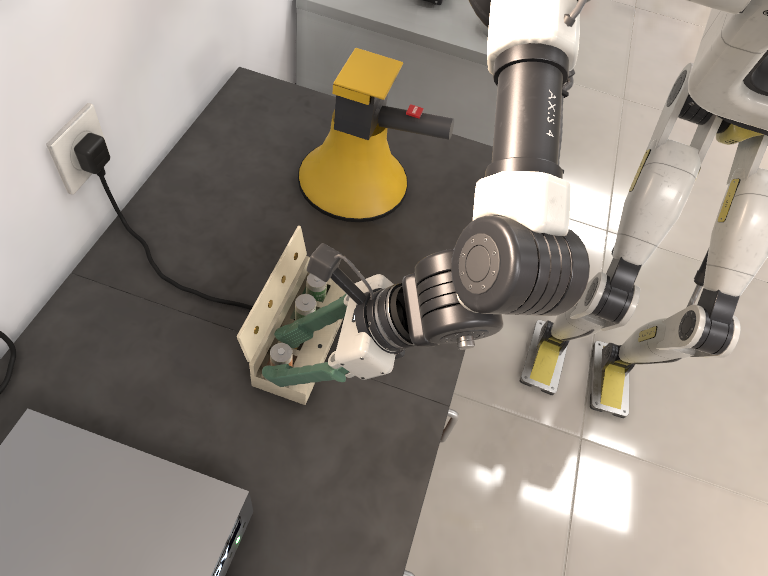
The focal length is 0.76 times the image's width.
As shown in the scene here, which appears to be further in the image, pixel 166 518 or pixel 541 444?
pixel 541 444

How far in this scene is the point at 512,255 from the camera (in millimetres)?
429

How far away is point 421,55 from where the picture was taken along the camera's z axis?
1.24m

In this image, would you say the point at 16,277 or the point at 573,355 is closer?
the point at 16,277

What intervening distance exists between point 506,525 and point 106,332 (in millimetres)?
1103

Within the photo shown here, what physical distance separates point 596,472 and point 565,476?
0.292ft

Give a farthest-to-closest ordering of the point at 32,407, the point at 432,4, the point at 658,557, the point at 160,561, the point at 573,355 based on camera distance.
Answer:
1. the point at 573,355
2. the point at 658,557
3. the point at 432,4
4. the point at 32,407
5. the point at 160,561

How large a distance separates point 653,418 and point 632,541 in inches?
14.28

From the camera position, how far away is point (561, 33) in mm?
475

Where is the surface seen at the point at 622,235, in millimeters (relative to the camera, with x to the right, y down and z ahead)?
(496, -109, 1228)

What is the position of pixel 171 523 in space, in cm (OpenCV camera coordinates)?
(-19.8, 21.9, 55.0)

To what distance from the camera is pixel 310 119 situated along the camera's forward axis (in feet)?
3.34

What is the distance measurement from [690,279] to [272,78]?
158.5cm

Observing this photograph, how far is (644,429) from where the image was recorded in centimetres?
165.6

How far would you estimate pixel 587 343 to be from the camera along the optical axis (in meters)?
1.79

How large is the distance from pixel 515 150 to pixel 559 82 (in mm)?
74

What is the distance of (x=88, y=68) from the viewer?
0.71m

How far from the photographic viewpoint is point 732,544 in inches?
59.13

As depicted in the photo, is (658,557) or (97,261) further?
(658,557)

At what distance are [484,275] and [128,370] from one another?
1.590 ft

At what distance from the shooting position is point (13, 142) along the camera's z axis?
63.5cm

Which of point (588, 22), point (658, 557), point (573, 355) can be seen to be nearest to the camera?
point (658, 557)

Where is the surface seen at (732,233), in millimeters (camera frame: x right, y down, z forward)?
(695, -109, 1179)
